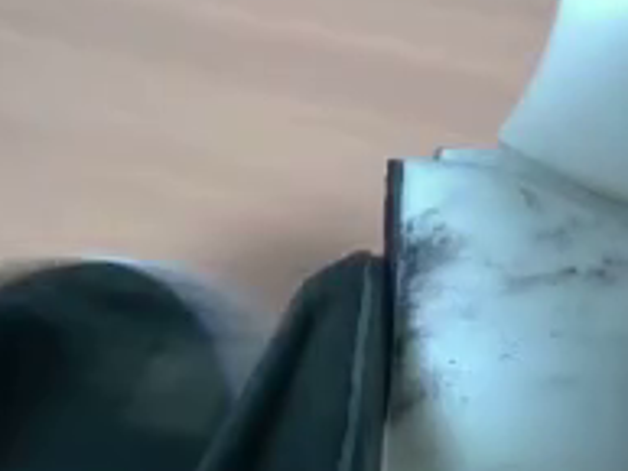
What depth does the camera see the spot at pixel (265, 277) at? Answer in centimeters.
The depth is 57.4 cm.
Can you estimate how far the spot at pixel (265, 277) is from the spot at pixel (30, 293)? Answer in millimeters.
My estimate is 247 mm.
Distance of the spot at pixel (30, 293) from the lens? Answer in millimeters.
Somewhere near 334 mm.
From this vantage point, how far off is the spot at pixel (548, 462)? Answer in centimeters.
11.5 cm.
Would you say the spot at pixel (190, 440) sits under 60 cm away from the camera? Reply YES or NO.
YES.
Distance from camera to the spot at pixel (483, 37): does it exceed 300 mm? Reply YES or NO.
YES.
